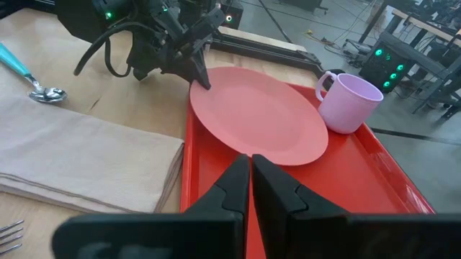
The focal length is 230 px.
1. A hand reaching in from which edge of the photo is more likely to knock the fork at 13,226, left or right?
left
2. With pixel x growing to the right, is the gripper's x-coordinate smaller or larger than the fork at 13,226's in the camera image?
larger
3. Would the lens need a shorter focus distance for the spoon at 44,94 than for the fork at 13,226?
no
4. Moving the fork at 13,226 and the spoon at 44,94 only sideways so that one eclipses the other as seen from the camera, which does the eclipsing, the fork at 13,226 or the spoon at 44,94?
the fork
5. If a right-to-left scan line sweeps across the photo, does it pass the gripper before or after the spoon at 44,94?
before
